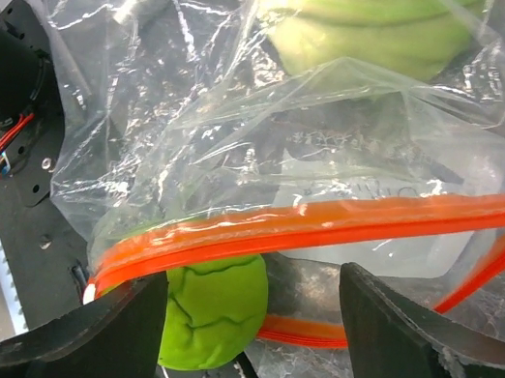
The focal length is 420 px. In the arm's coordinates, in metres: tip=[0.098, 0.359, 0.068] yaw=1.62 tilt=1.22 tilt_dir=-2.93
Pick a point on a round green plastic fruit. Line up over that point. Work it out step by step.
Round green plastic fruit: pixel (218, 289)
Spot straight below the gripper: (252, 270)
Error right in the image: about -0.019 m
Error up in the image: about -0.004 m
Image right, in the arm's axes = (cos(yaw), sin(yaw)) = (cos(1.62), sin(1.62)) = (-0.049, 0.999)
Image up, in the arm's axes = (-sin(yaw), cos(yaw)) = (-0.999, -0.049)
Move = error right * image right + error up * image up = -0.019 * (-0.049, 0.999) + (-0.004) * (-0.999, -0.049) = (0.005, -0.019) m
Target = tip + move = (0.098, 0.359) + (0.005, -0.019) = (0.103, 0.340) m
Distance to move = sqrt(0.005^2 + (-0.019)^2) = 0.01965 m
Lined up before the move (within 0.02 m)? 0.01965 < 0.02, so yes
